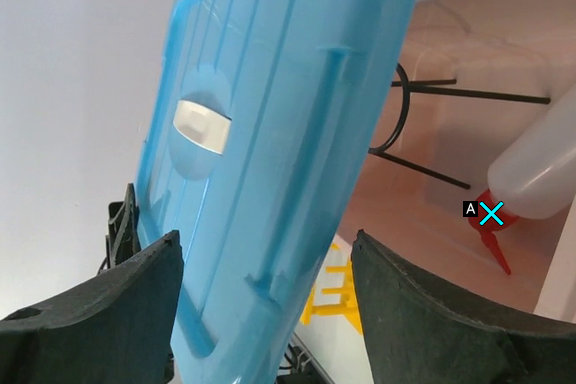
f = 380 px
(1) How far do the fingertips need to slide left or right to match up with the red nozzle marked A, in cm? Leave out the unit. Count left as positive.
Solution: -18.5
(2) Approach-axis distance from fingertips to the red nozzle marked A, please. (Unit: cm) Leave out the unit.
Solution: 10.5
